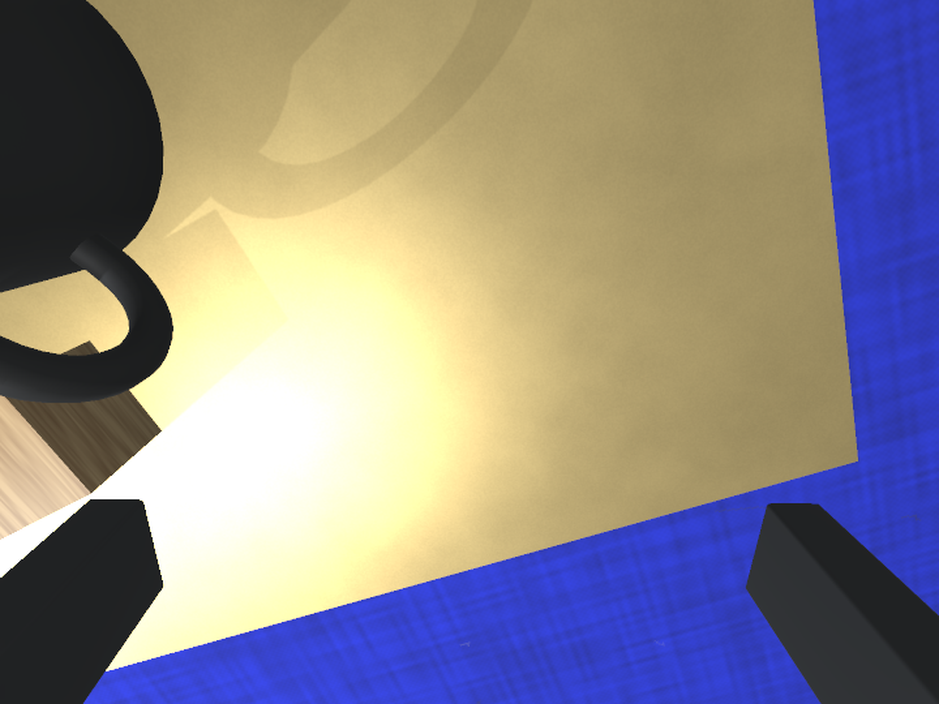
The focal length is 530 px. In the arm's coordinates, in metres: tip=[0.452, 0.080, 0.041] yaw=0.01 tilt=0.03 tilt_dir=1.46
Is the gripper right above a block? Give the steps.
Block: pixel (64, 450)
Spot straight below the gripper: (459, 334)
Gap right in the picture ≈ -0.109 m
Gap up in the picture ≈ -0.024 m
Picture right, in the arm's axes = (cos(yaw), sin(yaw)) = (cos(0.01), sin(0.01)) = (1.000, 0.010)
Picture up, in the arm's axes = (-sin(yaw), cos(yaw)) = (-0.010, 1.000)
Move = gap right × picture right + gap up × picture up = -0.109 × (1.000, 0.010) + (-0.024) × (-0.010, 1.000) = (-0.109, -0.025) m
Goal = tip + move = (0.452, 0.080) + (-0.109, -0.025) = (0.343, 0.055) m
Length of the move = √((-0.109)² + (-0.025)²) = 0.112 m
Lined up (within 0.02 m)? 0.112 ≥ 0.02, so no
